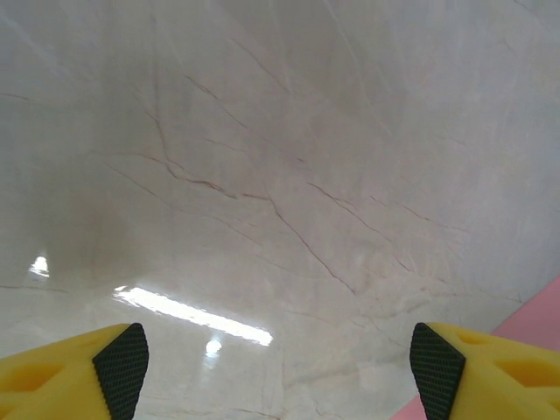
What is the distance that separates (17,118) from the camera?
88mm

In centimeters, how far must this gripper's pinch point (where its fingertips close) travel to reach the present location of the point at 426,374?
3.8

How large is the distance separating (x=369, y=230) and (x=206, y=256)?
0.217 feet

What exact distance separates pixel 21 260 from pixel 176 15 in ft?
0.271

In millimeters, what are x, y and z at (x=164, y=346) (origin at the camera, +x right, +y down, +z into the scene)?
(-40, 49, 123)

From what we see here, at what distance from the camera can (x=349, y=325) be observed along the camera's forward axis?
0.151 m

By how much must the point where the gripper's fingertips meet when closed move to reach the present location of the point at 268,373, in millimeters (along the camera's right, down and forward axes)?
(-4, 33, 51)

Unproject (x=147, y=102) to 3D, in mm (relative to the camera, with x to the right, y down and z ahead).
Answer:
(-37, -31, 98)

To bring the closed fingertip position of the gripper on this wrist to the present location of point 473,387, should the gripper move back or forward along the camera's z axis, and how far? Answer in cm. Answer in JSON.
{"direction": "back", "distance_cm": 2.7}

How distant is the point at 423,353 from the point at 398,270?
0.068 meters

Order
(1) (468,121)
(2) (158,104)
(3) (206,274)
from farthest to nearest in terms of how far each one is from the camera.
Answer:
(1) (468,121) → (3) (206,274) → (2) (158,104)

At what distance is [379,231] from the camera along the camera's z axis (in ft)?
0.464

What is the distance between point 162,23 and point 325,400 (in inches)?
6.49

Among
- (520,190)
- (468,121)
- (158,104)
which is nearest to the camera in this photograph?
(158,104)

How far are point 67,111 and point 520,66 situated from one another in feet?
0.555

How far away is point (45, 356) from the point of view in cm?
7.1

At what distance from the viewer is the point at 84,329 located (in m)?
0.111

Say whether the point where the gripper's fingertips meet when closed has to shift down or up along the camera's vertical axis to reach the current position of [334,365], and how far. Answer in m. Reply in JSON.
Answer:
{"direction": "down", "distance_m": 0.035}

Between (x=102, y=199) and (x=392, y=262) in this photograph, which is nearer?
(x=102, y=199)

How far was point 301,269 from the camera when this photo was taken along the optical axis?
0.134 metres

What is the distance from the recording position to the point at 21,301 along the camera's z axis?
102 millimetres

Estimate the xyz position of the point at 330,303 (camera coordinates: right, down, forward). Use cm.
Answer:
(2.3, 3.8, 14.4)

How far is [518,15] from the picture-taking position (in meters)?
0.133

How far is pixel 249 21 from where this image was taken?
101mm

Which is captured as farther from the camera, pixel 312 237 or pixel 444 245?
pixel 444 245

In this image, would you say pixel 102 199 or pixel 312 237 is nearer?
pixel 102 199
